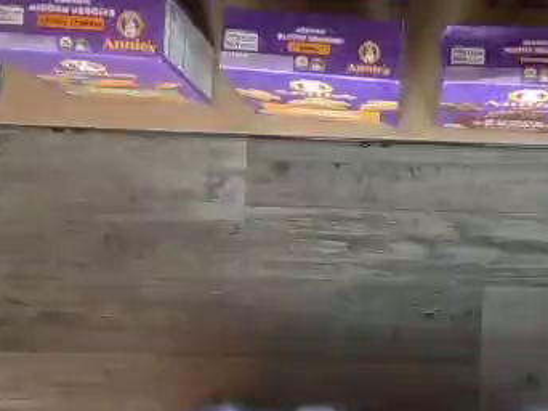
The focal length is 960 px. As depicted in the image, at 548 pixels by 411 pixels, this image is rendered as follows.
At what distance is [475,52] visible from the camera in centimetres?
72.1

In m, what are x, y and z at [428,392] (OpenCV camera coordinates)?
(0.157, 0.190, 0.968)

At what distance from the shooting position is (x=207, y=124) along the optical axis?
0.95 meters

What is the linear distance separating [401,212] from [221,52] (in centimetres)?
31.8

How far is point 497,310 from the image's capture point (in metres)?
0.97

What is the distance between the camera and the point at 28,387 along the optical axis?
102.4cm

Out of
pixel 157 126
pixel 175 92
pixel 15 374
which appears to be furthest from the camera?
pixel 15 374

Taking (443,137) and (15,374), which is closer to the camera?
(443,137)

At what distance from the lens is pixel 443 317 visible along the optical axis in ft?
3.19

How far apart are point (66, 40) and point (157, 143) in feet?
0.90

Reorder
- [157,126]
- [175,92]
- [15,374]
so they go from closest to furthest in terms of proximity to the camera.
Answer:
[175,92], [157,126], [15,374]

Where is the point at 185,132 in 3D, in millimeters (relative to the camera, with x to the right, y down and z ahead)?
(-90, -73, 1010)

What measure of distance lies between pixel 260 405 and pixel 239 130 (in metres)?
0.28

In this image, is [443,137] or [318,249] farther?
[318,249]

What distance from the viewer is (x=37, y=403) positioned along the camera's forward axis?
102.1 centimetres

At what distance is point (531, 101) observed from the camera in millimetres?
759

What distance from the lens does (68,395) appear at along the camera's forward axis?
1.02 metres

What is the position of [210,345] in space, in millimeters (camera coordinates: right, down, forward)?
(-66, 145, 1001)

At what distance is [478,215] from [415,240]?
6.9cm

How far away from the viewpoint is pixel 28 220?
103.4 centimetres

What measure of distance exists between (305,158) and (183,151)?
12.6 centimetres

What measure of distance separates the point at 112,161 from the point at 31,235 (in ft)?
0.37

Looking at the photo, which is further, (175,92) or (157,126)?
(157,126)
